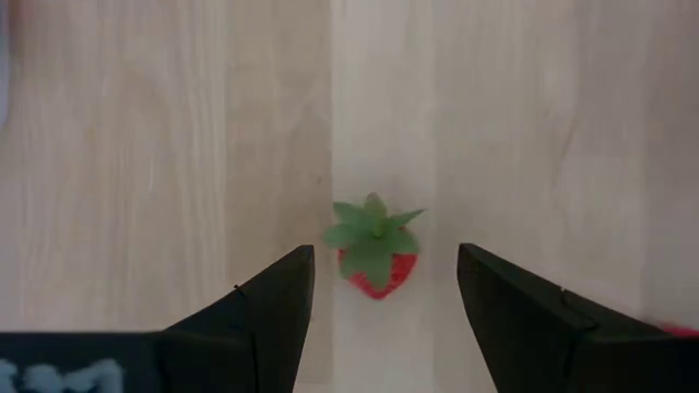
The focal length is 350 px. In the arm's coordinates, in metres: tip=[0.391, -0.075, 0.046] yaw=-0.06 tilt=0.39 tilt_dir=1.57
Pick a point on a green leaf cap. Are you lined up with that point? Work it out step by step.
Green leaf cap: pixel (374, 253)
Going straight down, the gripper lands at: (379, 247)
Offset right in the picture: about -0.002 m
Offset up in the picture: about -0.002 m
Picture right, in the arm's axes = (cos(yaw), sin(yaw)) = (cos(-0.06), sin(-0.06)) = (0.998, -0.060)
Picture up, in the arm's axes = (-sin(yaw), cos(yaw)) = (0.060, 0.998)
Move = offset right * picture right + offset up * picture up = -0.002 * (0.998, -0.060) + (-0.002) * (0.060, 0.998) = (-0.002, -0.002) m
Target = tip + move = (0.391, -0.075) + (-0.002, -0.002) = (0.389, -0.077) m
Distance to move = sqrt((-0.002)^2 + (-0.002)^2) = 0.003 m
Lined up (within 0.02 m)? 0.003 < 0.02, so yes
